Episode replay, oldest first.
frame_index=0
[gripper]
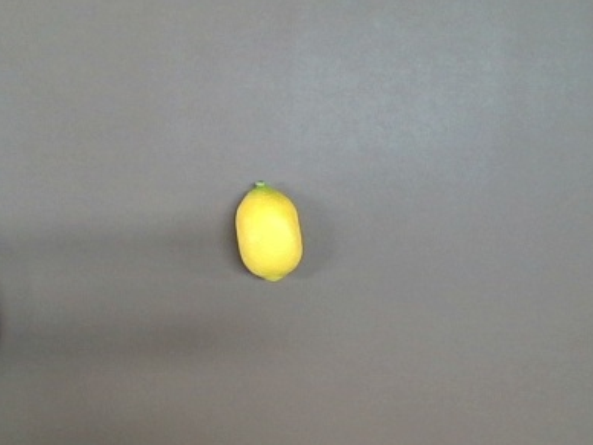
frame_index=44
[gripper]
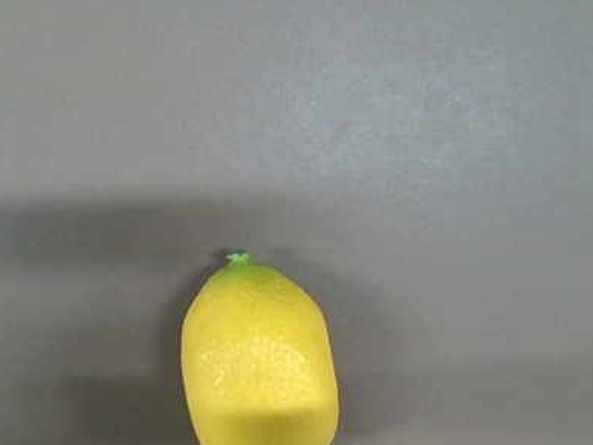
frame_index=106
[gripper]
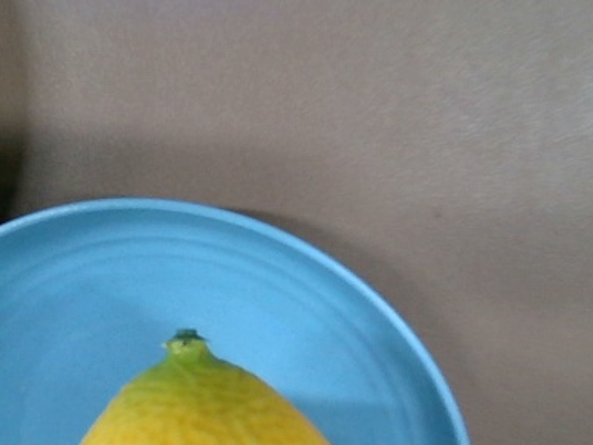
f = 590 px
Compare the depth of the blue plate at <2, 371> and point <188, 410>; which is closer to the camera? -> Point <188, 410>.
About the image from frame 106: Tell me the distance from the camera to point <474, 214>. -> 18.5 cm.
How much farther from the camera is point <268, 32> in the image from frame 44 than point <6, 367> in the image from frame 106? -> 6.6 cm.
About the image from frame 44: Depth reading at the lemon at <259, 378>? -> 20.2 cm.
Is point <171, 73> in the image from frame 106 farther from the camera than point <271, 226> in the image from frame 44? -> No.
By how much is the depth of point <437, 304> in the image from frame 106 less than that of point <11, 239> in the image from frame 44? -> 6.1 cm.
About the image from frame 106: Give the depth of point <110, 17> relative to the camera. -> 17.9 cm.
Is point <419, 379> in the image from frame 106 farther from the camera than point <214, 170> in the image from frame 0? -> No.
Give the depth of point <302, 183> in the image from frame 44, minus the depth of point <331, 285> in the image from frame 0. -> -34.4 cm.
